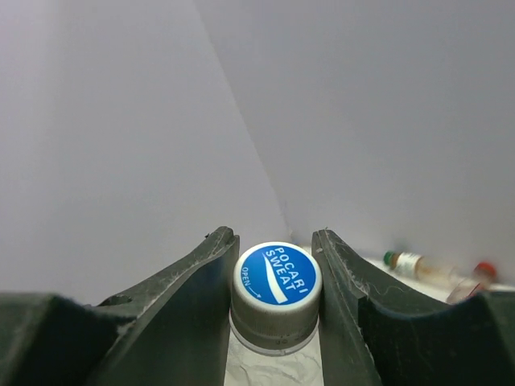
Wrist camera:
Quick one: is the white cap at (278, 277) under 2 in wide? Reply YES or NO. YES
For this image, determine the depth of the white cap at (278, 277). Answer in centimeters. roughly 12.0 cm
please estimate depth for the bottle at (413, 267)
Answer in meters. roughly 0.799 m
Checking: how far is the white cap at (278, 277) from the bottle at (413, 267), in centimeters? roughly 75.7 cm
